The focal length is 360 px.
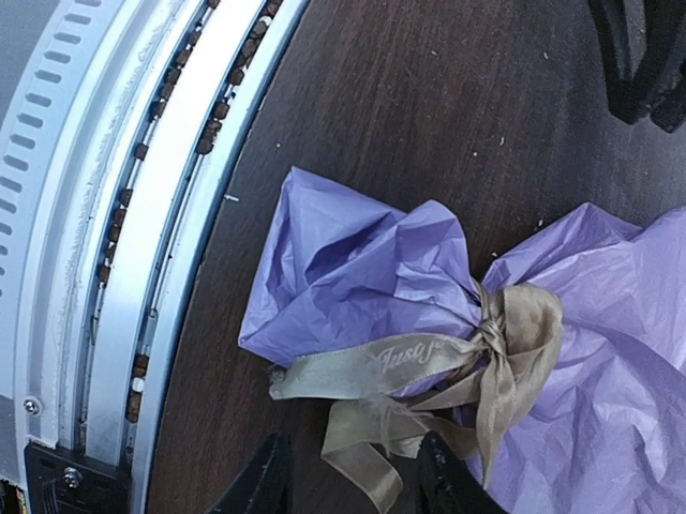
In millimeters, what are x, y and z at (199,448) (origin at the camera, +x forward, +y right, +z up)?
(172, -83, -108)

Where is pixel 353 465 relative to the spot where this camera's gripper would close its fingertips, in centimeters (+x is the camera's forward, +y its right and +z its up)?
(10.7, 0.1, -7.5)

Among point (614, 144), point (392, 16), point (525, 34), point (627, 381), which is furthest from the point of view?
point (614, 144)

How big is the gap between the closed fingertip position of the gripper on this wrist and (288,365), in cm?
6.1

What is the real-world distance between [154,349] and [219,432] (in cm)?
5.8

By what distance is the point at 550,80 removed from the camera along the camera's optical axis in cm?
20.8

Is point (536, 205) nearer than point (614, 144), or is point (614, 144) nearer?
point (536, 205)

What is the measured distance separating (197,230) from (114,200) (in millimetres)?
45

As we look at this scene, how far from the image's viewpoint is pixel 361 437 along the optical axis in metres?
0.17

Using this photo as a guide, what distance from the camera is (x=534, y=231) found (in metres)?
0.22

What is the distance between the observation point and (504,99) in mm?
198

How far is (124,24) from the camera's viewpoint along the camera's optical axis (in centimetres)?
13.1

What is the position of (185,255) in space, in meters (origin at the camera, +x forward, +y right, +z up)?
(0.160, -0.076, 0.000)

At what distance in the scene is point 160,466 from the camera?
0.17m

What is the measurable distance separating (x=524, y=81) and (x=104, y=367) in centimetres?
30.1

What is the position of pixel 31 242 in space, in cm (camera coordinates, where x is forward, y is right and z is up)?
(13.1, -15.6, 0.6)

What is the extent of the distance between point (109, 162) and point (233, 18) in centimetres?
9.2

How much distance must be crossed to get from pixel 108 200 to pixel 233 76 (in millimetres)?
84

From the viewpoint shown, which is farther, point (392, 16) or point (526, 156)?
point (526, 156)

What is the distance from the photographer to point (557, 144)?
215 mm

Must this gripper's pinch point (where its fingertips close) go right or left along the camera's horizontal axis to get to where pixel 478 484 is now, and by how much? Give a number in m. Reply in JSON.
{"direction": "right", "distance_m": 0.026}

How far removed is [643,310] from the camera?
148 millimetres

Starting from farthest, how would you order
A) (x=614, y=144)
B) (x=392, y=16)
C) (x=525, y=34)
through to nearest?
1. (x=614, y=144)
2. (x=525, y=34)
3. (x=392, y=16)

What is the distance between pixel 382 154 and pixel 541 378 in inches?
5.11

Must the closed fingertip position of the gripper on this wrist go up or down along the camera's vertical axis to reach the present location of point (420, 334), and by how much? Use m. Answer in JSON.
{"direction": "up", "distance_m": 0.021}

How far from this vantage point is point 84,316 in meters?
0.15
